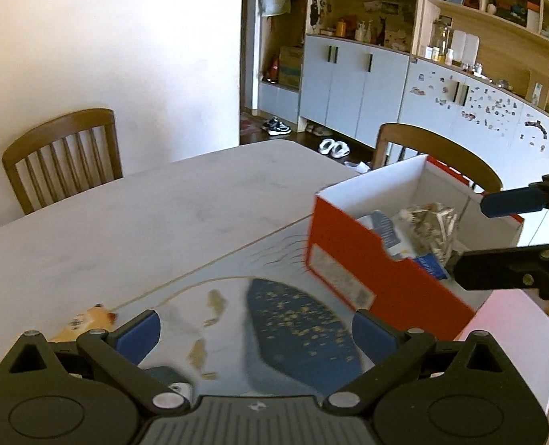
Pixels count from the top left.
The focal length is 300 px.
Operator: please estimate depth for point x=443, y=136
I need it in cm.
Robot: around 171.6 cm
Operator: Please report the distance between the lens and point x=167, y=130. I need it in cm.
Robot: around 119.4 cm
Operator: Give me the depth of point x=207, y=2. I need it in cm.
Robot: around 96.4 cm
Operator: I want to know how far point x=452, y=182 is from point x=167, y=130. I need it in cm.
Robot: around 112.2 cm
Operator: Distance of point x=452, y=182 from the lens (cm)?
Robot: around 43.3 cm
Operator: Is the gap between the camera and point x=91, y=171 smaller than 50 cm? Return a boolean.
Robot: false
